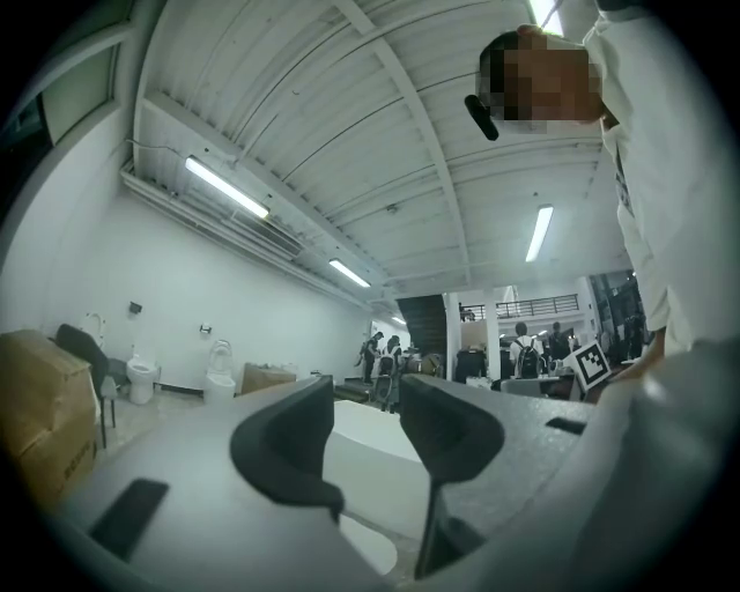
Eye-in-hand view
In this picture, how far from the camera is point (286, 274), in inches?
about 139.5 inches
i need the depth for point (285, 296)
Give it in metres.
about 3.498 metres
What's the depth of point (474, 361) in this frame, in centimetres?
about 306.9 centimetres
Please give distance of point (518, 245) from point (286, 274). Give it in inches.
about 174.9 inches
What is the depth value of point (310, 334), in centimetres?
about 393.6 centimetres
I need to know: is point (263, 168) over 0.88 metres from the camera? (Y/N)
Y
